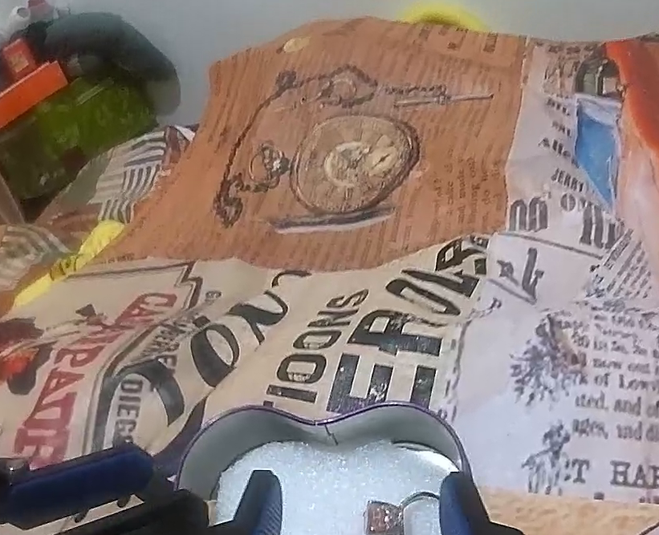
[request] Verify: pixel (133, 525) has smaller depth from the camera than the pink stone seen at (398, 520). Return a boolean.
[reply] True
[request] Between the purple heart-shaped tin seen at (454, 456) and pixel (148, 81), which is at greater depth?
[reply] Pixel (148, 81).
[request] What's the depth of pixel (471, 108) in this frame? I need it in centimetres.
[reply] About 46.8 cm.
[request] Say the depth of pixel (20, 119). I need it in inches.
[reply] About 50.2 in.
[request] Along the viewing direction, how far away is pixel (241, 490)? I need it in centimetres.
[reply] About 16.0 cm.
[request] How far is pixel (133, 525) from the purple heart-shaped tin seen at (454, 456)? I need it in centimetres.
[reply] About 9.7 cm.
